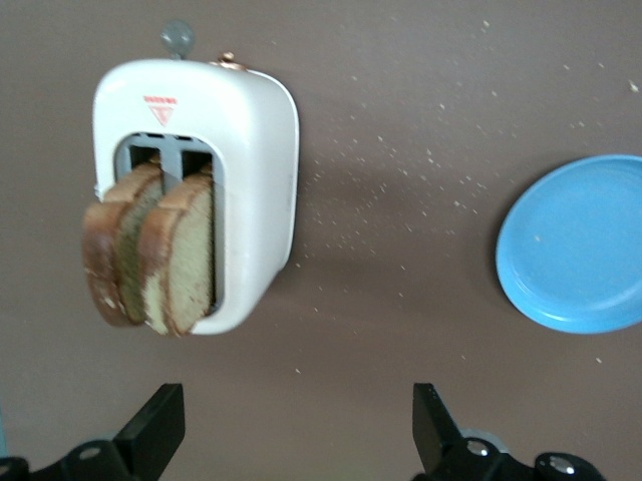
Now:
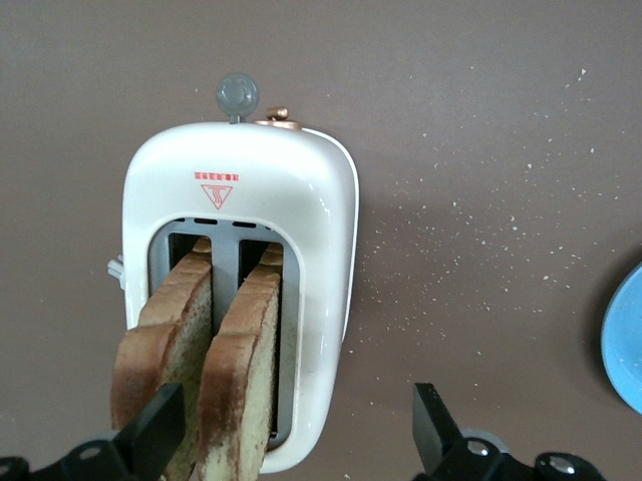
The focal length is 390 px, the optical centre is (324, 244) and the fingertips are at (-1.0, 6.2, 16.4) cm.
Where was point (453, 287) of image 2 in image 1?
[381, 210]
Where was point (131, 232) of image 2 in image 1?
[100, 145]
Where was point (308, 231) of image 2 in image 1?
[230, 143]
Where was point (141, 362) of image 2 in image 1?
[101, 221]
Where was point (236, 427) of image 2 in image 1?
[164, 264]
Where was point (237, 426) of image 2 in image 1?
[164, 264]
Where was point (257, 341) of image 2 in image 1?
[183, 214]
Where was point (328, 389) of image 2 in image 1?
[257, 271]
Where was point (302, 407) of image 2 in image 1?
[232, 280]
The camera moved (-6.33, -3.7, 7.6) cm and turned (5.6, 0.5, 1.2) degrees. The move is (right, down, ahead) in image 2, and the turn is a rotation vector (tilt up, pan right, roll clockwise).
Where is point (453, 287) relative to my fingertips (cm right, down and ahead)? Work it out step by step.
Same point in image 1: (381, 210)
Lens distortion: small
Without the rotation = (381, 210) rotated by (-5.6, -0.5, -1.2) degrees = (377, 247)
Disparity in x = 377 − 453 = -76 px
Pixels from centre = 377 − 324 = 53 px
Depth = (focal length × move right − pixels from centre × move ahead) ÷ disparity = (390 × (-6.33) − 53 × 7.6) ÷ (-76) = (-2468.7 − 402.8) ÷ (-76) = -2871.5 ÷ (-76) = 37.8 cm
Right of the camera = (x − centre x) × depth ÷ focal length = (453 − 324) × 37.8 ÷ 390 = 12.5 cm
Down from the camera = (y − centre y) × depth ÷ focal length = (287 − 244) × 37.8 ÷ 390 = 4.2 cm
From the fingertips = (right, down, depth) − fingertips = (12.5, 4.2, 37.8) − (-1.0, 6.2, 16.4) = (13.5, -2.0, 21.4) cm
Is that point where the fingertips would close? no
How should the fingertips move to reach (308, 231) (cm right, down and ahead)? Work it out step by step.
Same point in image 1: (230, 143)
Lens distortion: small
Without the rotation = (230, 143) rotated by (-5.6, -0.5, -1.2) degrees = (227, 185)
Disparity in x = 227 − 308 = -81 px
Pixels from centre = 227 − 324 = -97 px
Depth = (focal length × move right − pixels from centre × move ahead) ÷ disparity = (390 × (-6.33) − (-97) × 7.6) ÷ (-81) = (-2468.7 − (-737.2)) ÷ (-81) = -1731.5 ÷ (-81) = 21.4 cm
Right of the camera = (x − centre x) × depth ÷ focal length = (308 − 324) × 21.4 ÷ 390 = -0.9 cm
Down from the camera = (y − centre y) × depth ÷ focal length = (231 − 244) × 21.4 ÷ 390 = -0.7 cm
From the fingertips = (right, down, depth) − fingertips = (-0.9, -0.7, 21.4) − (-1.0, 6.2, 16.4) = (0.1, -6.9, 5.0) cm
Is that point where the fingertips would close? no
